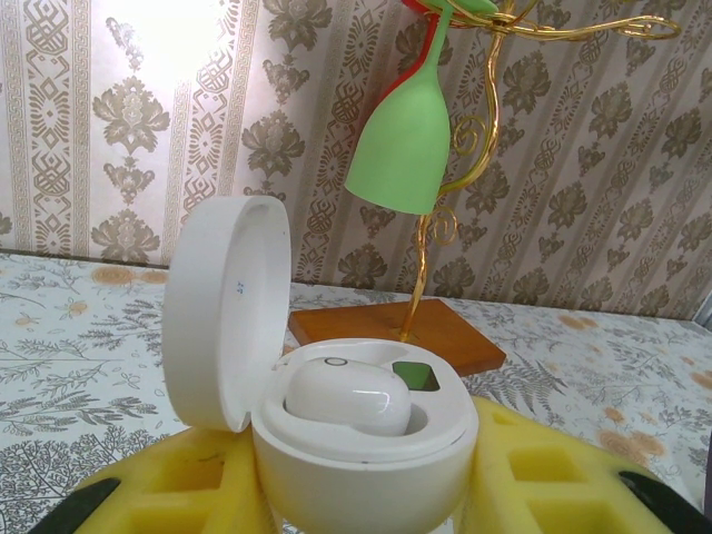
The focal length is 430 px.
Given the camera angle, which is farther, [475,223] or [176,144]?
[475,223]

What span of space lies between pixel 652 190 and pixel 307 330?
0.578 meters

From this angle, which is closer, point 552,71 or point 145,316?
point 145,316

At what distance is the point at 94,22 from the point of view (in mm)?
390

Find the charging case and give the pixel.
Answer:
[367,456]

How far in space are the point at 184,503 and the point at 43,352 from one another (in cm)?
35.9

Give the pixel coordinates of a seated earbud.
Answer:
(347,397)

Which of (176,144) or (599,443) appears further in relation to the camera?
(176,144)

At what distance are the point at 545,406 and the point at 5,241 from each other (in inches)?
23.20

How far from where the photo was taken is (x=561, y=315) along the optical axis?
2.194 ft

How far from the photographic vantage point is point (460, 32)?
478 mm

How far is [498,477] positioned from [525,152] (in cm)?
57.5

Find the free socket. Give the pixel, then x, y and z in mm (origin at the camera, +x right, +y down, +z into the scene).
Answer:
(414, 376), at (11, 22, 86)

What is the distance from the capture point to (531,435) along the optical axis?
0.071m

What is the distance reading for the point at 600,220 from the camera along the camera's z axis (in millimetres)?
655

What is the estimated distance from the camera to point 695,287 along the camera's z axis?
31.04 inches

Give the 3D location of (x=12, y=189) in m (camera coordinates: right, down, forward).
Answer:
(-0.350, -0.079, 0.432)

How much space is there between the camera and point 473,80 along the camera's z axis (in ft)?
1.661

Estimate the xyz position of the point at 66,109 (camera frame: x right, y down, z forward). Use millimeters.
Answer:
(-283, -153, 414)

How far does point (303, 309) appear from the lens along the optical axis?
490 mm
